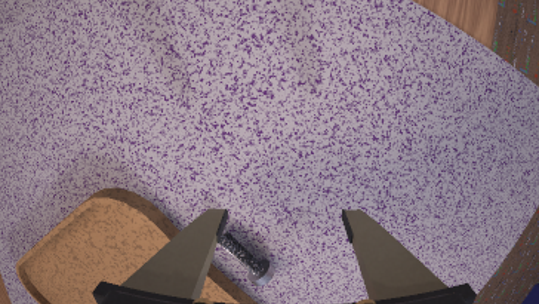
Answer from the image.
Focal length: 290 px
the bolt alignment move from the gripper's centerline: Left: 0.6 inches, down: 1.7 inches
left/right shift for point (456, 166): Right: 3.6 inches
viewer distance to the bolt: 5.3 inches
